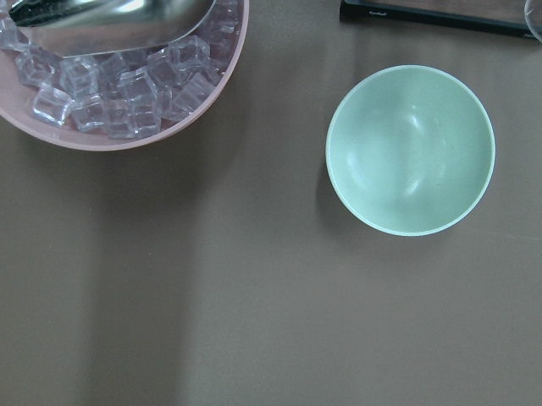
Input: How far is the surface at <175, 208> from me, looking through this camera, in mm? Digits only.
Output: 358
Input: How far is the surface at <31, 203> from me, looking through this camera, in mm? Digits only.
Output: 353
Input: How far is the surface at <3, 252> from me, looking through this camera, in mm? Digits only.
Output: 352
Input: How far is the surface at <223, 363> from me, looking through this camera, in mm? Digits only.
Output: 362
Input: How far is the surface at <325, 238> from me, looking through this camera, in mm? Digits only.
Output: 364
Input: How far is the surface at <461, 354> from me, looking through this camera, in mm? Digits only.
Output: 370
